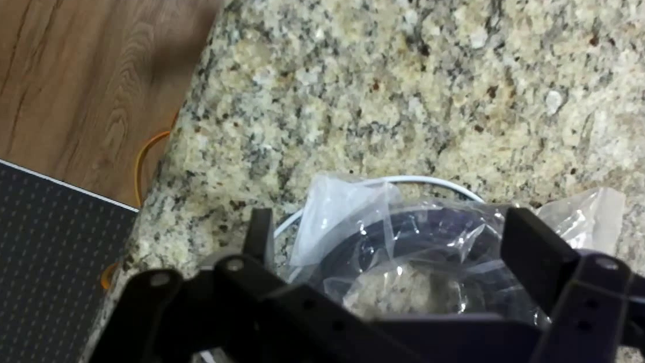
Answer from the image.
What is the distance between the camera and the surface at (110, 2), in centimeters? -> It's about 94.7 centimetres away.
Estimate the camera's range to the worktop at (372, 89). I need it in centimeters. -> That's 21.7 centimetres.
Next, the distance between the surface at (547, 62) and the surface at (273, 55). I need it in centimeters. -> I'd say 14.5 centimetres.
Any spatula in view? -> nope
